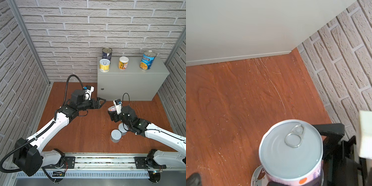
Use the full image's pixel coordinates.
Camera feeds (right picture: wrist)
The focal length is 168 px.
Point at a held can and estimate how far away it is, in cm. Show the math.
Position in the image: (291, 152)
Opposite edges: (284, 184), (297, 119)
Size in the image = √((297 - 284)² + (184 - 119)²) = 66 px
Real size ≈ 7.4 cm
Distance from the camera = focal length · real size / size in the image = 168 · 7.4 / 66 = 18.8 cm
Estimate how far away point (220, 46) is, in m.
0.358
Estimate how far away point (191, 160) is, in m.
0.301
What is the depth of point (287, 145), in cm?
19.9
